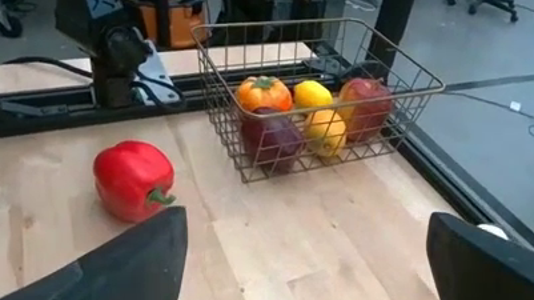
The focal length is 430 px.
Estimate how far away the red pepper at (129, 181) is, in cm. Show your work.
Physical span ≈ 7.9 cm
Edge pixels: (99, 195), (169, 164)
Apparent span = sqrt((169 - 99)^2 + (195 - 164)^2) = 77 px
Depth = focal length * physical span / apparent span = 430 * 7.9 / 77 = 44.1 cm
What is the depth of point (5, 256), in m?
0.414
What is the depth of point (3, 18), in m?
2.364
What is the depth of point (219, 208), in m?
0.501
